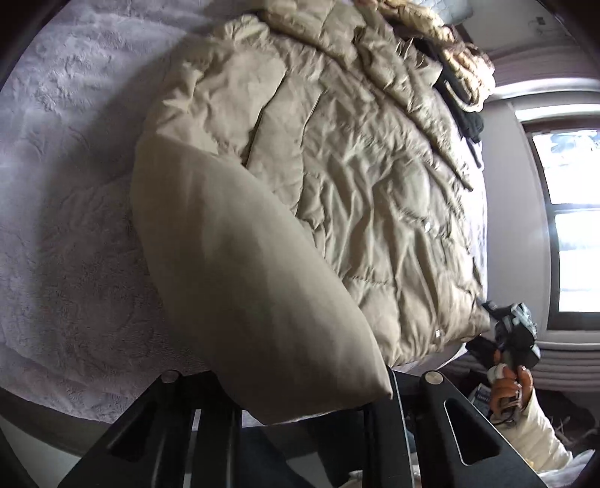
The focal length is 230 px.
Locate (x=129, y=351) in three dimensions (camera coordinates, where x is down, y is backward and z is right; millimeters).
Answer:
(54, -92, -96)

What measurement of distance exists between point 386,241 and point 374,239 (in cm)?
1.7

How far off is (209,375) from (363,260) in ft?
0.421

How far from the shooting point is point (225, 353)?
0.057 m

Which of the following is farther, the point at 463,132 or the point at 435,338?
the point at 463,132

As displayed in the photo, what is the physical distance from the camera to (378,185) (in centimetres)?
19.2

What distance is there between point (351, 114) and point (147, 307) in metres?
0.214

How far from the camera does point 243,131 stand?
0.124m

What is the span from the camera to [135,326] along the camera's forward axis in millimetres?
96

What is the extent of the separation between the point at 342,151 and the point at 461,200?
370mm

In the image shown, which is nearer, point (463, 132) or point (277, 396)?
point (277, 396)

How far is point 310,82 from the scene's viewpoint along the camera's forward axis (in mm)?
169

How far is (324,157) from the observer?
15.7 cm

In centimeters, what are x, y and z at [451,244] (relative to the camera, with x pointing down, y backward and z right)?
(-1.3, -27.6, 21.1)

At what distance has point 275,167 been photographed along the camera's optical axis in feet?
0.437

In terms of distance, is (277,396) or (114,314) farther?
(114,314)

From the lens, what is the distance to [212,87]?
0.106 meters
